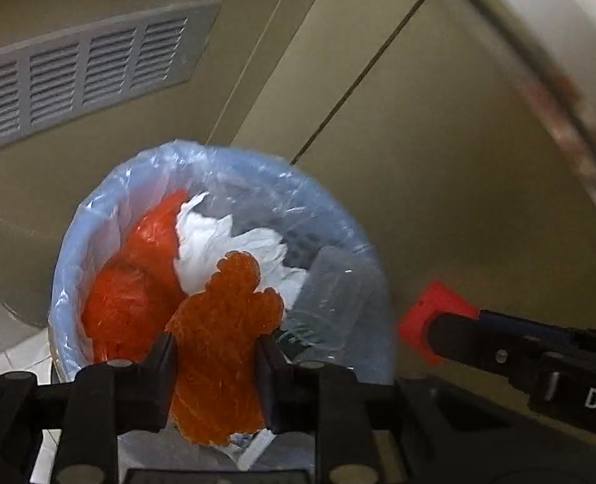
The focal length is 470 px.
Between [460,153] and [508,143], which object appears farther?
[460,153]

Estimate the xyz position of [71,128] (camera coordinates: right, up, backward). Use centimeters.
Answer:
(-15.2, 7.8, -28.5)

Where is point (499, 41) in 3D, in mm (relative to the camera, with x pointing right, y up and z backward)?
(135, 125, -262)

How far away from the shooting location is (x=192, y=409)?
0.471 feet

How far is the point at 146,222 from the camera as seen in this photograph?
1.018 feet

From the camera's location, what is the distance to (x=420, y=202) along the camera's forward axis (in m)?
0.37

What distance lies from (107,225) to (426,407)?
25.7 centimetres

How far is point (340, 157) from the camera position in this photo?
1.342 feet

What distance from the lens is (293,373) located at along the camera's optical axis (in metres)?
0.11

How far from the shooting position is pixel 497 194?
1.032 feet

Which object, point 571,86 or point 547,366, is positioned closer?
point 547,366

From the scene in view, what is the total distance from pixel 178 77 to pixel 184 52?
0.087 feet

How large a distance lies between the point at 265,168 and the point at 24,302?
360mm

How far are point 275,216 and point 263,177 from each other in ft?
0.12

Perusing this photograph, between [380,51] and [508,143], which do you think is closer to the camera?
[508,143]

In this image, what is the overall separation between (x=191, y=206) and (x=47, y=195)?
130mm

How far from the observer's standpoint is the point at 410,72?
1.057 feet

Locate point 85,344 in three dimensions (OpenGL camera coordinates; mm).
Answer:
(-124, -62, -252)

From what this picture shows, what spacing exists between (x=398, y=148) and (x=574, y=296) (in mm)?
179

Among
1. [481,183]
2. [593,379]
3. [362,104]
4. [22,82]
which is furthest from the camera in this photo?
[362,104]

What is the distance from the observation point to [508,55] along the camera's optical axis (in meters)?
0.26

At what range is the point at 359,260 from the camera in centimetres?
37.0

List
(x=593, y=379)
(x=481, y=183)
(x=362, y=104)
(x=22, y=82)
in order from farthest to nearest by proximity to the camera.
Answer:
(x=362, y=104) > (x=481, y=183) > (x=22, y=82) > (x=593, y=379)
